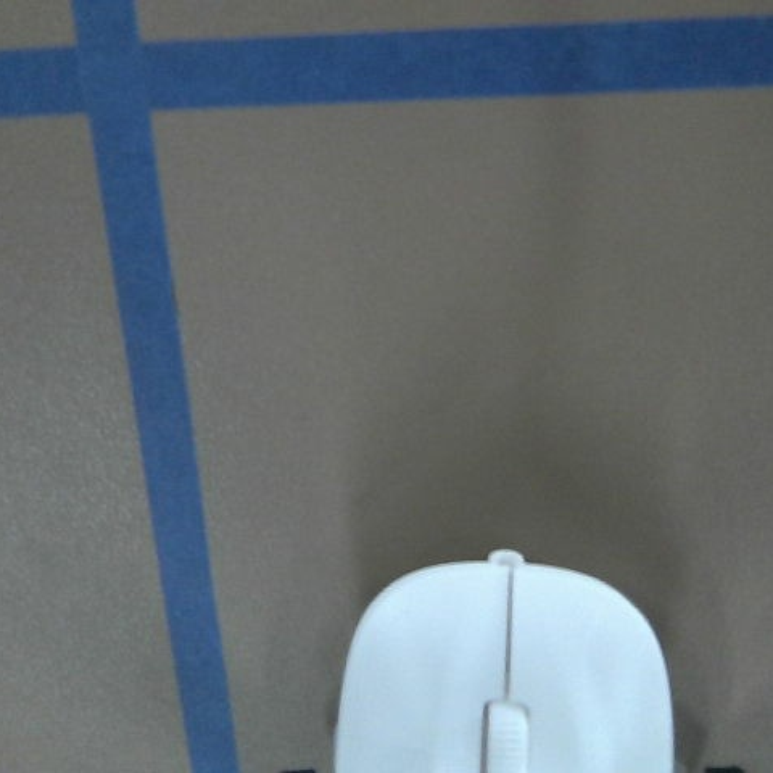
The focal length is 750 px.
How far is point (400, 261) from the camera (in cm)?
12.8
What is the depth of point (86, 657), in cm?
15.4
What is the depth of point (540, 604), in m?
0.126
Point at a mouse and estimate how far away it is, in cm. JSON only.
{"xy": [503, 664], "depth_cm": 12.5}
